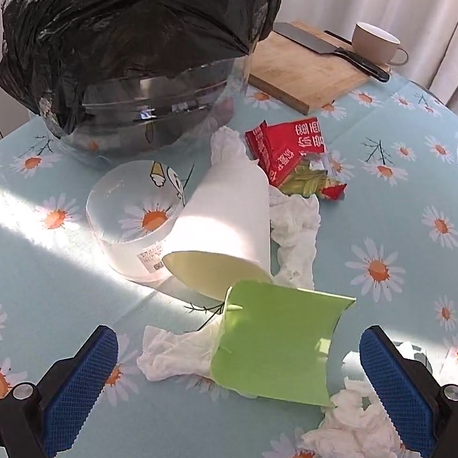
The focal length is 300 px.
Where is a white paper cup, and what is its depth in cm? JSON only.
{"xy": [217, 245], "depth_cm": 16.8}
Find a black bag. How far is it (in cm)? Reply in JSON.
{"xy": [138, 19], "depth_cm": 13.6}
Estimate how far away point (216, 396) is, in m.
0.191
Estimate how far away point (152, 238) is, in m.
0.190
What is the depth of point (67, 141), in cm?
23.0
